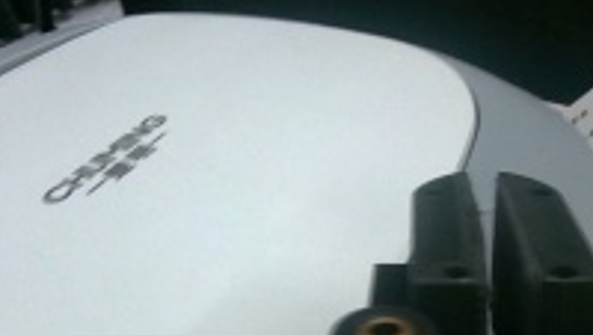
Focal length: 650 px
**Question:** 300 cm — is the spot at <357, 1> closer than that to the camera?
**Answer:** Yep.

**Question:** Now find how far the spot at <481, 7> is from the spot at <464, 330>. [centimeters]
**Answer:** 123.6 cm.

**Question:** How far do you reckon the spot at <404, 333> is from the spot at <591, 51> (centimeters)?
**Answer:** 123.2 cm.

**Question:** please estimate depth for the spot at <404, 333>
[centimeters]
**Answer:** 7.1 cm.

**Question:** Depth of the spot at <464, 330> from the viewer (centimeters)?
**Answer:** 7.7 cm.

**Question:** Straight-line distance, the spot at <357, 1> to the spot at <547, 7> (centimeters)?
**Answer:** 39.3 cm.

